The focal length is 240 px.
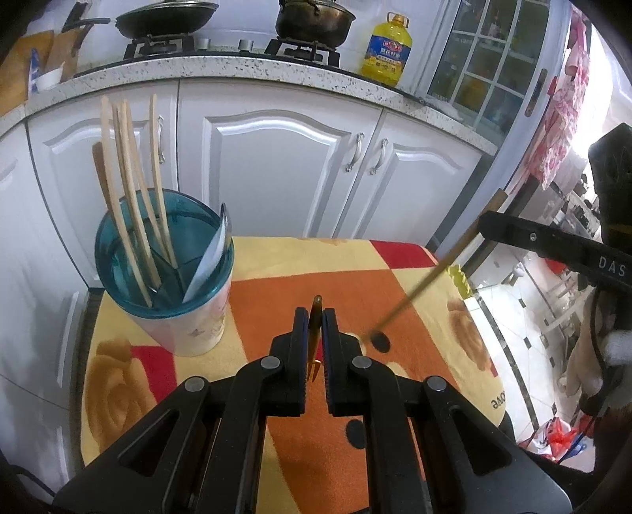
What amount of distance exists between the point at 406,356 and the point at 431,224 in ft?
2.290

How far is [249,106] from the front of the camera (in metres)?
0.405

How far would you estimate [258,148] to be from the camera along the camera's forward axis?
0.483m

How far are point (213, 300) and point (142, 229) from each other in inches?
3.87

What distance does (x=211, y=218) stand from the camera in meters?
0.208

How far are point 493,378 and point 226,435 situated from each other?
43.2 cm

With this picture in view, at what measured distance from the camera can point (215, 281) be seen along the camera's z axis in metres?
0.172

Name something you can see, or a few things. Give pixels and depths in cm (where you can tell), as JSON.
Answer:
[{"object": "slim golden utensil", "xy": [316, 316]}, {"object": "white spoon", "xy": [209, 257], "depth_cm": 17.4}, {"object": "floral utensil cup", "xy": [198, 328], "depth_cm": 17.7}]

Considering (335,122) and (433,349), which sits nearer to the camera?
(433,349)

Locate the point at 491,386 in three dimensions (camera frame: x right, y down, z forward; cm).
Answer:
(29.2, 20.8, 27.5)

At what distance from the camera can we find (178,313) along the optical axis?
0.147 meters

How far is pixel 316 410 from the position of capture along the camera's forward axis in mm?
223

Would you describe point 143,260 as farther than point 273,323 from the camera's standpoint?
No

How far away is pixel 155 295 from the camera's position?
0.193 metres

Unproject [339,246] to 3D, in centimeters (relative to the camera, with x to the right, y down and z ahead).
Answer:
(4.4, -2.1, 40.9)

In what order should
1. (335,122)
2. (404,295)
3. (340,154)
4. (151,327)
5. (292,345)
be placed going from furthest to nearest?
(340,154)
(335,122)
(404,295)
(151,327)
(292,345)

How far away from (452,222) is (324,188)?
0.562 metres

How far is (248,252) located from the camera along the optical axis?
13.85 inches
